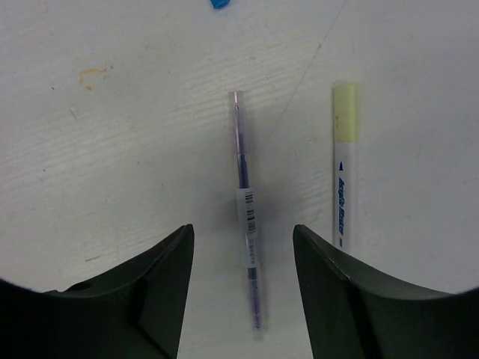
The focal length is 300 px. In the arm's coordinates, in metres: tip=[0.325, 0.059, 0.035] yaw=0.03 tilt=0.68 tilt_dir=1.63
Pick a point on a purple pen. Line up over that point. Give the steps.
Purple pen: at (245, 194)
Spot straight below the gripper: (244, 206)
Offset right in the picture ≈ 0.000 m
Offset up in the picture ≈ 0.007 m
Picture right, in the arm's axes = (cos(yaw), sin(yaw)) = (cos(0.03), sin(0.03)) = (1.000, 0.030)
Picture up, in the arm's axes = (-sin(yaw), cos(yaw)) = (-0.030, 1.000)
Move = offset right * picture right + offset up * picture up = 0.000 * (1.000, 0.030) + 0.007 * (-0.030, 1.000) = (0.000, 0.007) m
Target = tip + move = (0.325, 0.059) + (0.000, 0.007) = (0.325, 0.066) m
Length of the move = sqrt(0.000^2 + 0.007^2) = 0.007 m
Lined up already (within 0.02 m)? 0.007 < 0.02, so yes
